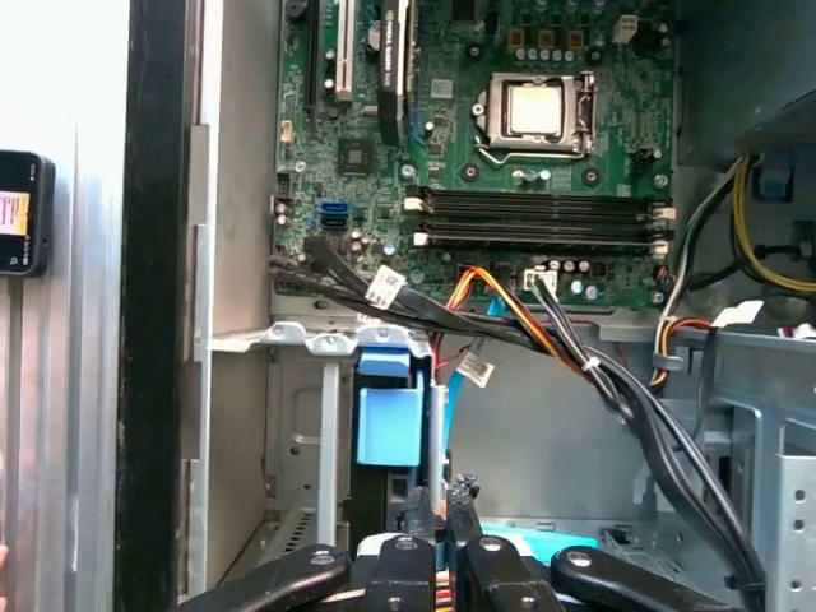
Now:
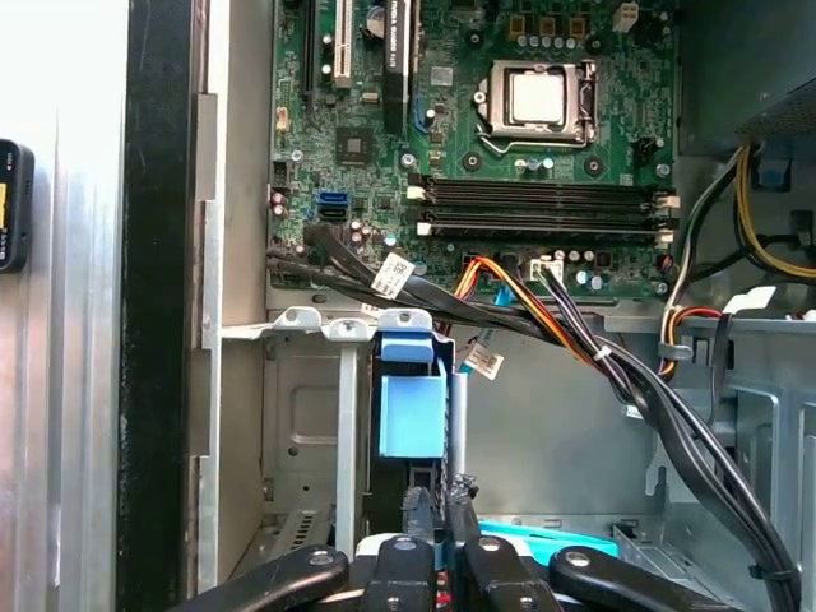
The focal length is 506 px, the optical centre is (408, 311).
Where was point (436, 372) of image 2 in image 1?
[414, 385]
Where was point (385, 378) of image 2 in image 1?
[364, 390]
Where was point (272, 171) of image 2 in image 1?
[276, 182]
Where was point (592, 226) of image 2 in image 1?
[586, 237]
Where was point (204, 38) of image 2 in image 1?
[197, 73]
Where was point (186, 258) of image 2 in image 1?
[179, 278]
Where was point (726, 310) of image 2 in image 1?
[715, 323]
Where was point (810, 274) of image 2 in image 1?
[805, 288]
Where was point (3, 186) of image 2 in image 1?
[26, 196]
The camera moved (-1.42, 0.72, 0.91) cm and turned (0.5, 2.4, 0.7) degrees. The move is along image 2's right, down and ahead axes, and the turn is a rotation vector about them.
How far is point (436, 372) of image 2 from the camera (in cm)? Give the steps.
Match in image 1: (414, 385)
Lens distortion: small
Without the rotation = (414, 385) rotated by (-0.5, -2.4, -0.7) degrees = (394, 390)
Disparity in x = 394 - 436 = -42 px
Pixels from centre = 394 - 408 = -14 px
Depth = (focal length * move right - pixels from centre * move ahead) / disparity = (506 * (-1.42) - (-14) * 0.91) / (-42) = (-718.52 - (-12.74)) / (-42) = -705.78 / (-42) = 16.8 cm
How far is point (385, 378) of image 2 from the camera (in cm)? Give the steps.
Match in image 1: (364, 390)
Lens distortion: small
Without the rotation = (364, 390) rotated by (-0.5, -2.4, -0.7) degrees = (343, 396)
Disparity in x = 343 - 385 = -42 px
Pixels from centre = 343 - 408 = -65 px
Depth = (focal length * move right - pixels from centre * move ahead) / disparity = (506 * (-1.42) - (-65) * 0.91) / (-42) = (-718.52 - (-59.15)) / (-42) = -659.37 / (-42) = 15.7 cm
